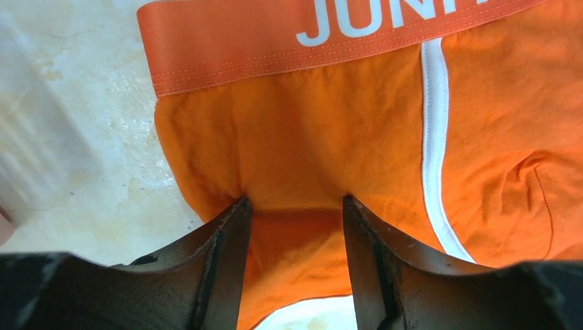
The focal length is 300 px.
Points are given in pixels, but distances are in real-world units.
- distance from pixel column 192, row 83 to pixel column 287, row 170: 56 mm
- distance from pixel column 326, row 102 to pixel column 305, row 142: 20 mm
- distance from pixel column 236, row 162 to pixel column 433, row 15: 104 mm
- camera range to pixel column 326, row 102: 129 mm
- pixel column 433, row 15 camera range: 120 mm
